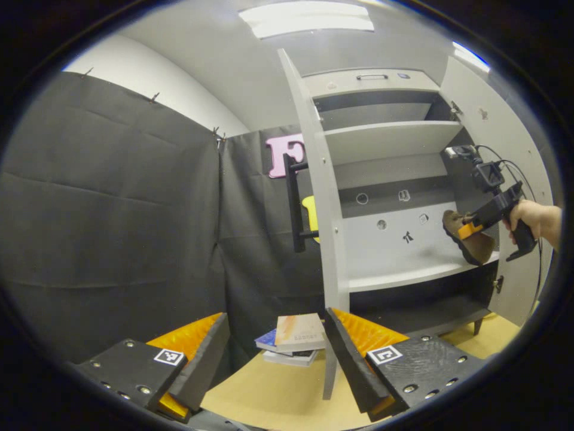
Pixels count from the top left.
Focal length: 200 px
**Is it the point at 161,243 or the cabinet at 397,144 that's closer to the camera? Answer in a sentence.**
Depth-wise, of the point at 161,243 and the cabinet at 397,144, the nearer is the cabinet at 397,144.

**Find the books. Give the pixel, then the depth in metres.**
296,340, 0.54 m

